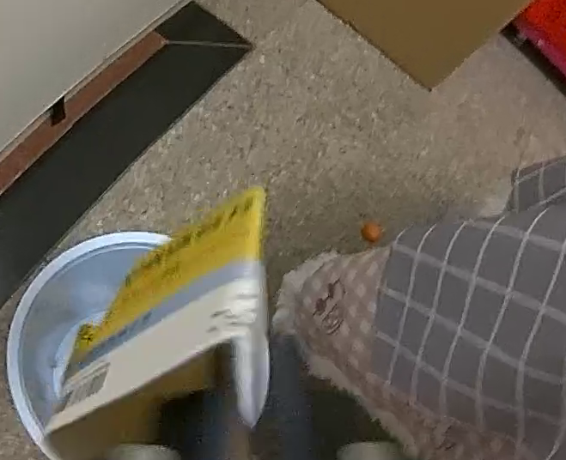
Q: If I'm looking through this camera, how far away is the spot at (31, 317)?
A: Roughly 0.459 m.
Q: So how far away from us is the spot at (169, 76) in this picture?
A: Roughly 0.880 m from the viewpoint.
Q: What's the distance to the spot at (350, 200) from the camera position?
A: About 0.930 m from the camera.
Q: Of the spot at (305, 187) and the spot at (520, 255), which sits deeper in the scene?
A: The more distant is the spot at (305, 187).
Q: depth from camera for the spot at (23, 356)
A: The depth is 0.438 m.
Q: Find the distance between the spot at (377, 18) and the camera.
A: Somewhere near 1.024 m.
